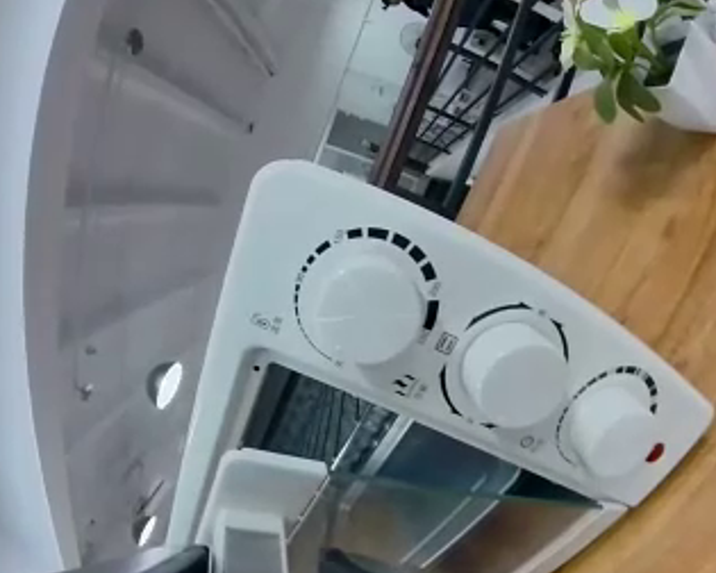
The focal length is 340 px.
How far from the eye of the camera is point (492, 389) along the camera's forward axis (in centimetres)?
12.8

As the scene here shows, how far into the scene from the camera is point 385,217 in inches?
4.91

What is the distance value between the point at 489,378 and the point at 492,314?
2.4cm

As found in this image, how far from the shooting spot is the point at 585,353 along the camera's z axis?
0.128 m

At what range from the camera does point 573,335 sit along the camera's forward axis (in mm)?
127

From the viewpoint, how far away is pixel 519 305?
0.129 metres

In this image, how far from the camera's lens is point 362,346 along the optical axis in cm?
12.7

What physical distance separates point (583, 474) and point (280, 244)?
173mm

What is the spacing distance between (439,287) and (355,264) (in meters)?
0.031

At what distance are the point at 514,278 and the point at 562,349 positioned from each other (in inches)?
1.33

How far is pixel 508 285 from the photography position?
12.6 centimetres

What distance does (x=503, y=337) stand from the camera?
0.413ft

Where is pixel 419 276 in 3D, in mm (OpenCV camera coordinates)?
(22, -4, 126)

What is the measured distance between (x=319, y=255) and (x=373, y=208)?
2.5 centimetres

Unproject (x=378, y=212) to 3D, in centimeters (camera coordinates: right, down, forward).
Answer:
(0.7, -2.6, 12.5)

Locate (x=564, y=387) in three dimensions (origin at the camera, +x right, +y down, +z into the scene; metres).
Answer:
(0.082, 0.035, 0.126)

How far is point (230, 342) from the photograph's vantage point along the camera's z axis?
0.136m
